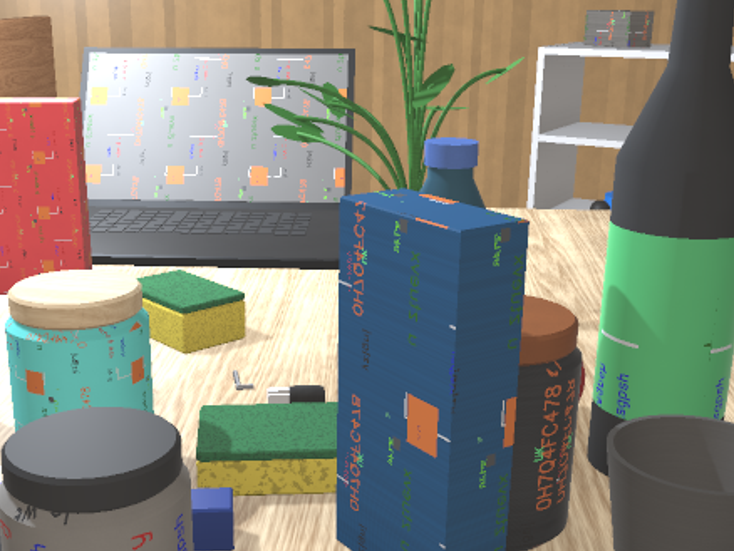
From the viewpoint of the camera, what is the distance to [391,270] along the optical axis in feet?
1.49

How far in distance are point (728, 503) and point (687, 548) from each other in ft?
0.09

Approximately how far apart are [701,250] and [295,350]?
353mm

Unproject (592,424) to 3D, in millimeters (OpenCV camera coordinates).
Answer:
(137, 91, 620)

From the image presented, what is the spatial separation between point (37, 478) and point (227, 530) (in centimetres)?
15.3

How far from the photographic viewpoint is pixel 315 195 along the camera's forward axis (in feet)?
4.16

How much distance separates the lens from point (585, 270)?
1056mm

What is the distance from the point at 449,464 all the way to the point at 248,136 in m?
0.91

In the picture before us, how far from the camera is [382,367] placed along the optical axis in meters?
0.47

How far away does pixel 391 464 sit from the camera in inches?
18.74

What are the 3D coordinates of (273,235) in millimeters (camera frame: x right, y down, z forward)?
(-105, -45, 1132)

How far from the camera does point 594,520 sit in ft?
1.83

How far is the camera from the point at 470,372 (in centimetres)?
43.4

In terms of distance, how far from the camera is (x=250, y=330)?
2.792 ft

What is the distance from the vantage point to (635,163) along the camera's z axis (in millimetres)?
560

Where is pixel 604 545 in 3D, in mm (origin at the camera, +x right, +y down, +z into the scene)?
(124, 142, 532)
